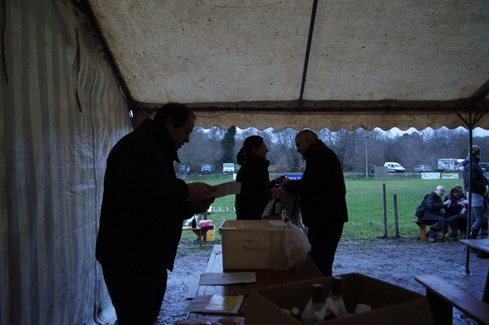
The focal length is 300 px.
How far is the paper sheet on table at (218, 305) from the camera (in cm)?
111.9
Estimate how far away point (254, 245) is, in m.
1.533
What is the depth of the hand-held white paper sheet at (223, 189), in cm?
144.5
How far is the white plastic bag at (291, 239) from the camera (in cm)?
150.8
